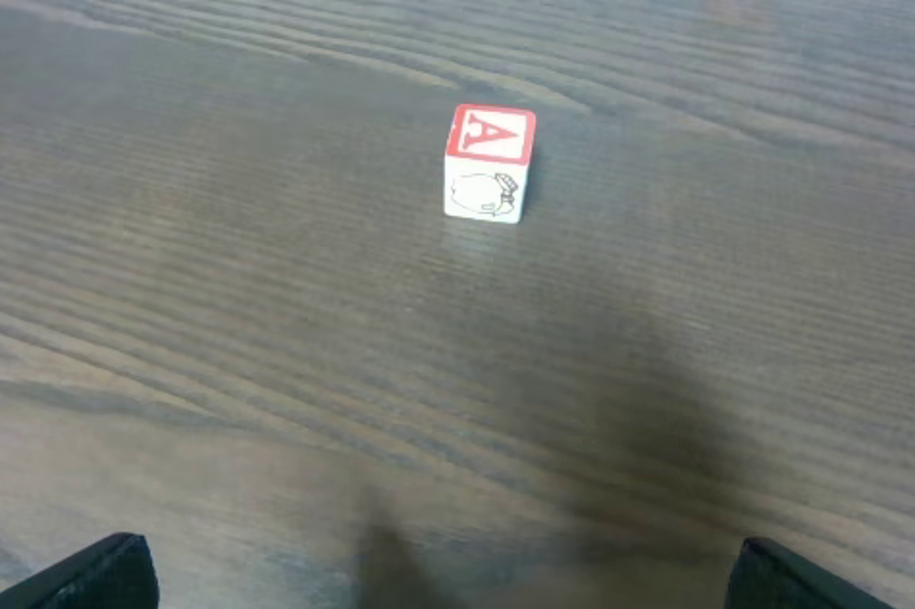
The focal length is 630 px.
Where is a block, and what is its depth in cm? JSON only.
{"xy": [490, 151], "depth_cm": 22.4}
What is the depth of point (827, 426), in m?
0.201
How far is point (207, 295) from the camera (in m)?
0.230
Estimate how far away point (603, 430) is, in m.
0.201
